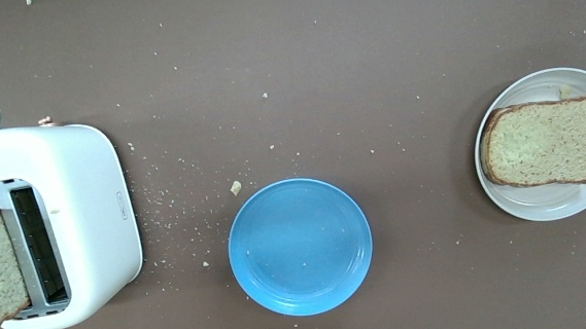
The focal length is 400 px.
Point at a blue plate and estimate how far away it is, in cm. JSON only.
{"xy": [299, 247], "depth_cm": 56.6}
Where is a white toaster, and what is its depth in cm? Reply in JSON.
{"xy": [74, 206], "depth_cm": 41.7}
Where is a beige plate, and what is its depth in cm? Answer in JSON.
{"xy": [548, 198], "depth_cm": 54.0}
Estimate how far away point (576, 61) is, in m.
0.514
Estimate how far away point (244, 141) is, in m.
0.545
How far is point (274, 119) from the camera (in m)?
0.538
